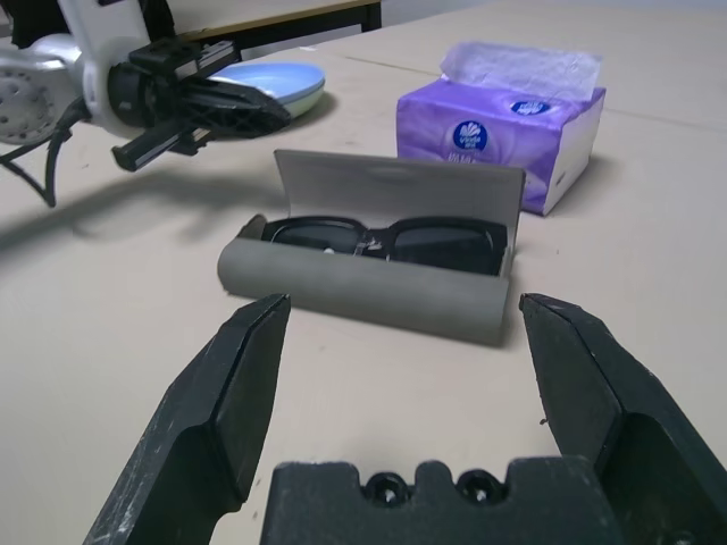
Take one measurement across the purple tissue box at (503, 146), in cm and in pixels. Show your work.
Actual span ~ 13.8 cm
Edge pixels: (397, 142), (589, 151)
Span in pixels = sqrt((589 - 397)**2 + (151 - 142)**2) = 192 px
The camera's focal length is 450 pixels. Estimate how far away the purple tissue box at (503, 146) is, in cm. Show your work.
Distance from the camera = focal length * actual span / span in pixels = 450 * 13.8 / 192 = 32.3 cm
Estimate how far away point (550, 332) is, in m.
0.107
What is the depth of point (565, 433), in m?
0.096
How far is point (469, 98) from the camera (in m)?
0.307
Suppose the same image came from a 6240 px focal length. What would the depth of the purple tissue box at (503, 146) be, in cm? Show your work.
Distance from the camera = focal length * actual span / span in pixels = 6240 * 13.8 / 192 = 448.5 cm
